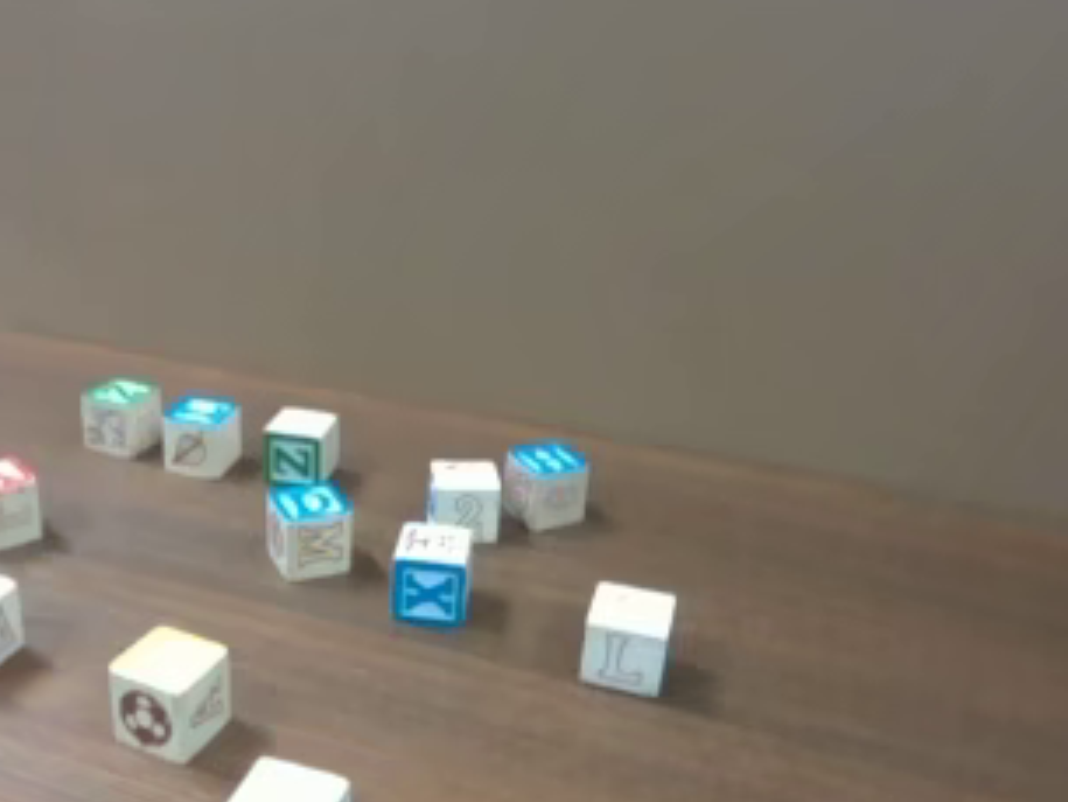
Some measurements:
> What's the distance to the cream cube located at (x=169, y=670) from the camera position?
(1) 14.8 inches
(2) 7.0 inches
(1) 14.8 inches
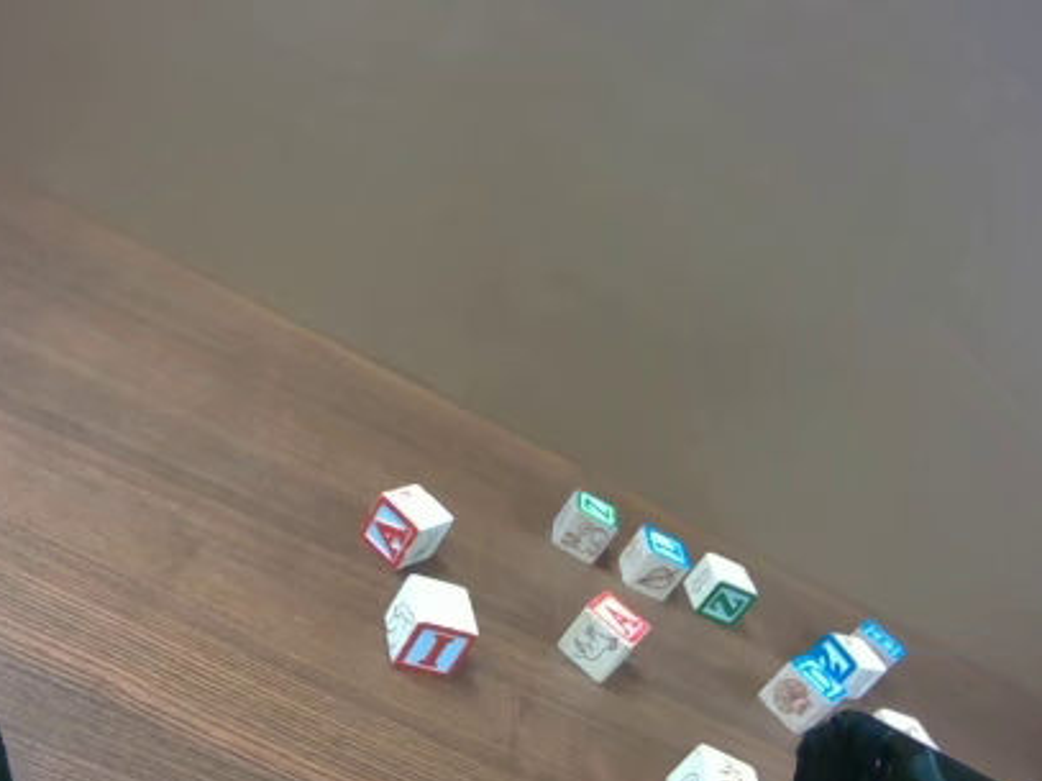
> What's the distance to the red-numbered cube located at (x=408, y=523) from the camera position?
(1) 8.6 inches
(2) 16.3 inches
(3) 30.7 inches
(2) 16.3 inches
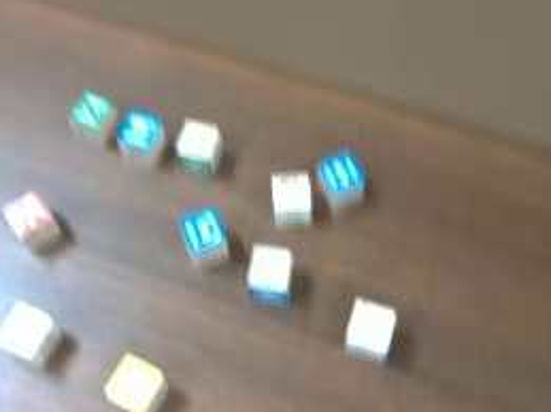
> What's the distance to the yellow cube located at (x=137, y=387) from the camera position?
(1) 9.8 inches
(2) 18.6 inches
(2) 18.6 inches
